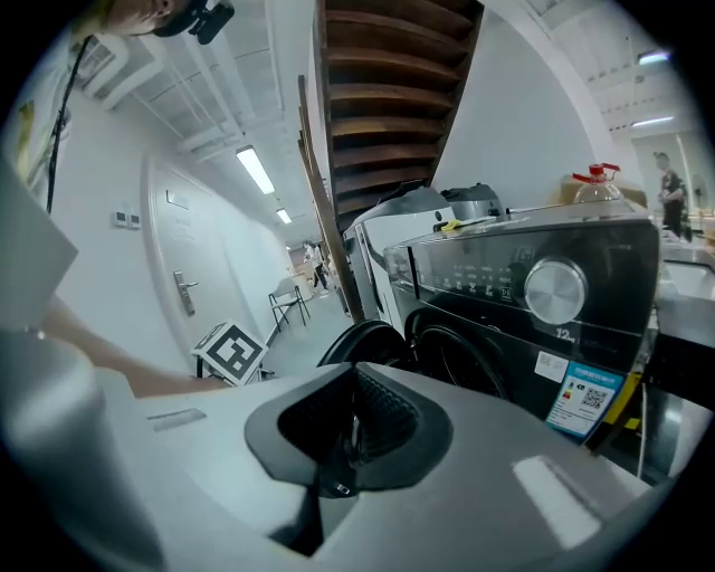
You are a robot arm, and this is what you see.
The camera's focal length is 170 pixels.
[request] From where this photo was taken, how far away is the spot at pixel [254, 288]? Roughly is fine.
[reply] Approx. 233 cm
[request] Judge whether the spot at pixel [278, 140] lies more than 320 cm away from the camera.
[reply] Nope
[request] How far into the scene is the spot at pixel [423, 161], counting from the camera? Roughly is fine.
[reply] Approx. 146 cm
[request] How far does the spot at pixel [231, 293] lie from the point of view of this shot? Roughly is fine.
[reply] Approx. 172 cm
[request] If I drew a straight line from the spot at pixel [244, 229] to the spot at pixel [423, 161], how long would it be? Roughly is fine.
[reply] Approx. 273 cm
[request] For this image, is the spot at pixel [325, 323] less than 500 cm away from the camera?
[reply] Yep
